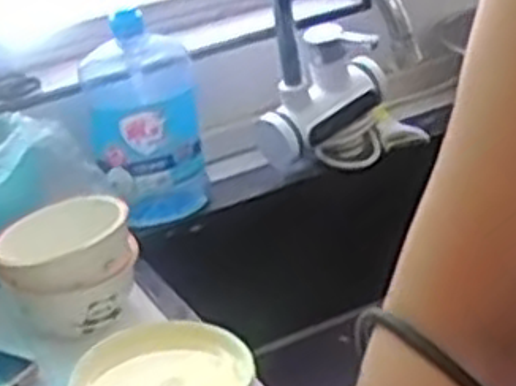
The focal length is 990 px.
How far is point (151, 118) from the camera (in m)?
1.035
